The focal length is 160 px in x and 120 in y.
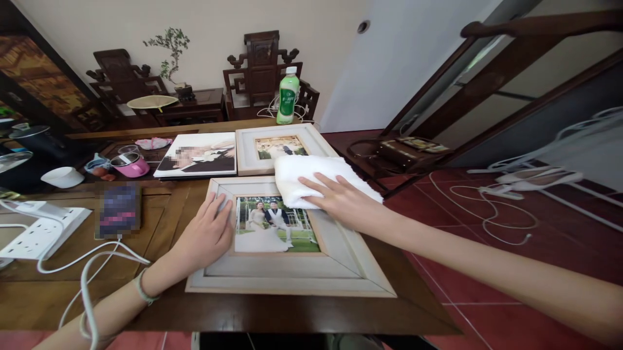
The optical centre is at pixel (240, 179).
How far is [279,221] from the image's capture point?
0.287 m

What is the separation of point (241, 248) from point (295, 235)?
0.311 ft

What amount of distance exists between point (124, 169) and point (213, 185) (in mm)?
303

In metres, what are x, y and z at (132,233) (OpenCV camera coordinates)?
(-0.217, 0.145, 0.313)

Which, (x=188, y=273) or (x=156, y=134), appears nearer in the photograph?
(x=188, y=273)

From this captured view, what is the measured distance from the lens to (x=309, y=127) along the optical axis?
20.22 inches

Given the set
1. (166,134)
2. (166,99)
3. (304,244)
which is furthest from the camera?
(166,99)

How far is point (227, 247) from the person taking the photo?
23.6 cm

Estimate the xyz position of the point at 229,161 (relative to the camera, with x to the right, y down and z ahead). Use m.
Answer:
(-0.029, -0.061, 0.408)

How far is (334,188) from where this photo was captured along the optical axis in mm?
268

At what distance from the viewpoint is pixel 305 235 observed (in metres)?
0.264

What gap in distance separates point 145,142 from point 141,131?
14.6 centimetres

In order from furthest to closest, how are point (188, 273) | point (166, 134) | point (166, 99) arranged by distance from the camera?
point (166, 99) → point (166, 134) → point (188, 273)

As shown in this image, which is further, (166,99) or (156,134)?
(166,99)

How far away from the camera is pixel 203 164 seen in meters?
0.398

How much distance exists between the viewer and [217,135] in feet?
1.674

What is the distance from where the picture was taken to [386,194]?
3.674ft

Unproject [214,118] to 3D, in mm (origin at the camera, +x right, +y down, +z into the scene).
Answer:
(-176, -552, 1073)

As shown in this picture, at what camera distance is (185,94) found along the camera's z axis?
1043 mm

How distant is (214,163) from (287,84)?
0.411m

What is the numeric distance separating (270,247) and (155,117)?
3.971 feet

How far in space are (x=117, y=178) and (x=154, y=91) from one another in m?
1.222

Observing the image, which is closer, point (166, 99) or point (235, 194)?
point (235, 194)
